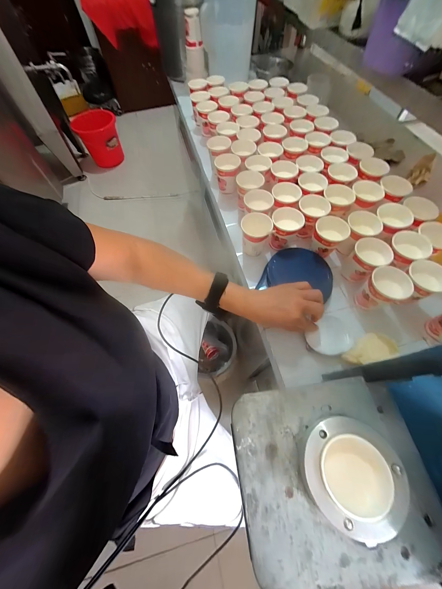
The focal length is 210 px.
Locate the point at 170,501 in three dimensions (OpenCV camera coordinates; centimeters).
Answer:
(-10.2, 40.9, 42.6)

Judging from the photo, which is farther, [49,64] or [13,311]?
[49,64]

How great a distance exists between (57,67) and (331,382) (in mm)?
2441

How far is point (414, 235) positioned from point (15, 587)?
0.700 m

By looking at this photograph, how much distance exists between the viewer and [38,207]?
0.253 meters

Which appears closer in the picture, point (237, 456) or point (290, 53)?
point (237, 456)

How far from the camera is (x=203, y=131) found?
764 mm

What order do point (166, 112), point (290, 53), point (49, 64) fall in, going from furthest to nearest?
point (166, 112) → point (49, 64) → point (290, 53)

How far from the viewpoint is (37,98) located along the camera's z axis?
148.2 centimetres

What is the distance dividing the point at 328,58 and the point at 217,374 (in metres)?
1.602

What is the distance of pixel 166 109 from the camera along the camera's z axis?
217.6cm

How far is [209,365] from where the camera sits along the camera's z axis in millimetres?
949

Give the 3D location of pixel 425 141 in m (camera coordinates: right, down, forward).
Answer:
(0.637, -0.482, 0.691)

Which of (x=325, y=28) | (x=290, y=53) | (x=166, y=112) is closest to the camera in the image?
(x=325, y=28)

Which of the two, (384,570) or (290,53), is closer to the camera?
(384,570)

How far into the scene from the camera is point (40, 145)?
1.716 metres

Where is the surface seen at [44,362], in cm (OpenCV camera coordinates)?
(-13.9, 5.3, 16.3)

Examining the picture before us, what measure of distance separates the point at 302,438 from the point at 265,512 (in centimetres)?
8.3

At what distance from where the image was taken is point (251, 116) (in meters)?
0.677

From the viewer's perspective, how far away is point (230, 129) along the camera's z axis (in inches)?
25.67

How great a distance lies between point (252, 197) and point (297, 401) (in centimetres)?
43.6

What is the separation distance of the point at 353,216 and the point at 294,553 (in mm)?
556

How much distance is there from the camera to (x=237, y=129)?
642mm
